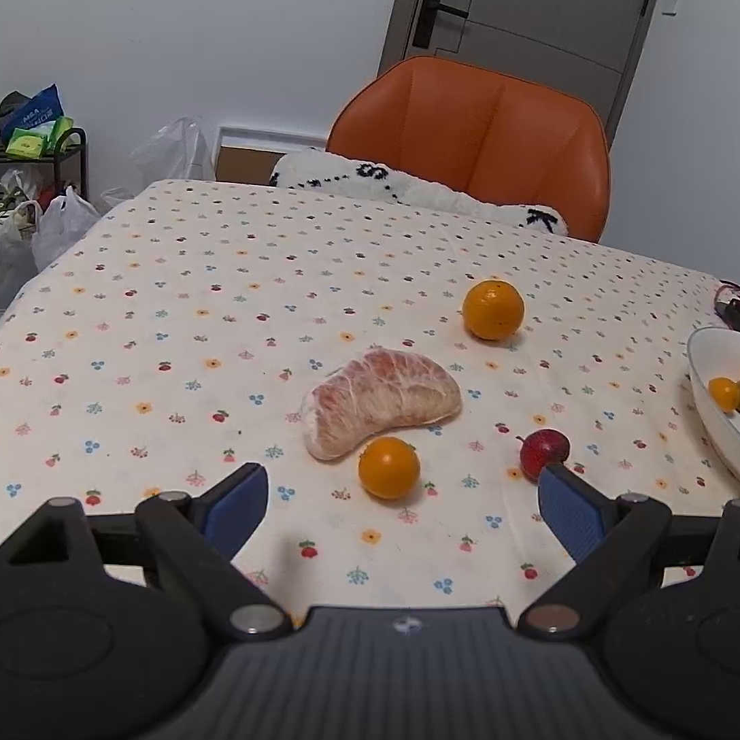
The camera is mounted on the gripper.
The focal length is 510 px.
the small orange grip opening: 2.6 cm.
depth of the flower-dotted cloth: 25.9 cm.
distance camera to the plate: 24.6 cm.
